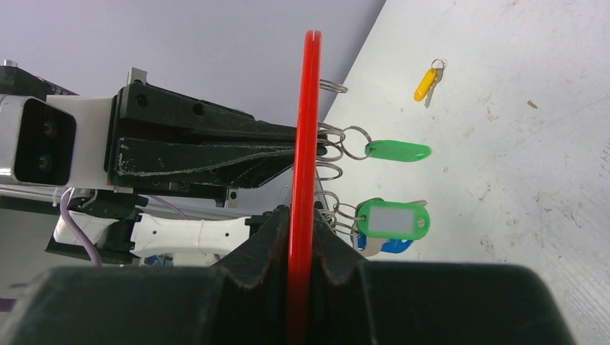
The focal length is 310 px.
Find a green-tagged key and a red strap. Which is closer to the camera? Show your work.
Green-tagged key: at (397, 221), depth ≈ 18.1 cm
Red strap: at (303, 182), depth ≈ 8.8 cm
Comparison: 8.8 < 18.1
Answer: red strap
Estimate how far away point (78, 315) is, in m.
0.029
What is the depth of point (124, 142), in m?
0.175
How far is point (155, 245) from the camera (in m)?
0.511
